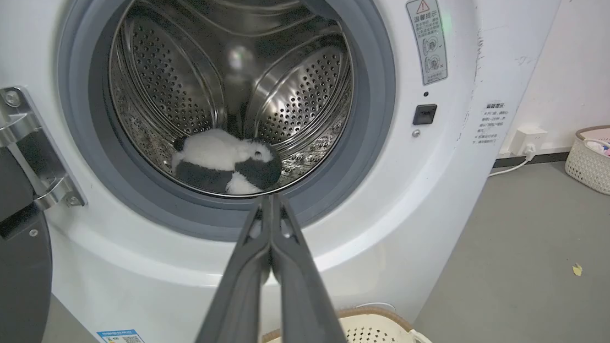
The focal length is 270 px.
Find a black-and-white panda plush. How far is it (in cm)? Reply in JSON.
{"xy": [227, 164], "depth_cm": 50.1}
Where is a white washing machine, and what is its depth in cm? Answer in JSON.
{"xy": [58, 64], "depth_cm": 23.4}
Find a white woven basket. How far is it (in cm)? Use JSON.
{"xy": [381, 336], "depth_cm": 46.7}
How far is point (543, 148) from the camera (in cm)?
97.4
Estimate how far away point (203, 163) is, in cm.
49.5
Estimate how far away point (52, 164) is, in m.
0.286
